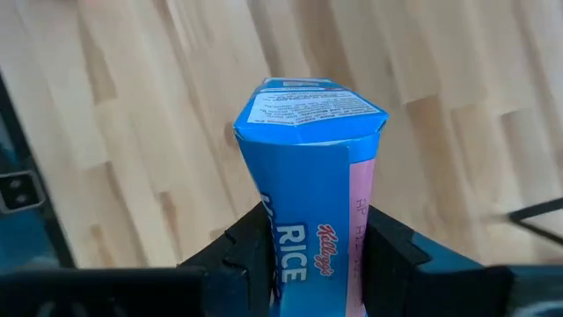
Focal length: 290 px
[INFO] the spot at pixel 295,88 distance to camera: 12.0cm
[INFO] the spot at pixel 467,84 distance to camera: 30.9cm
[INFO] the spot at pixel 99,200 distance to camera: 35.7cm
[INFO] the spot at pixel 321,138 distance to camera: 7.0cm
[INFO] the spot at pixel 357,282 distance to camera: 8.3cm
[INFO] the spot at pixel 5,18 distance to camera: 34.5cm
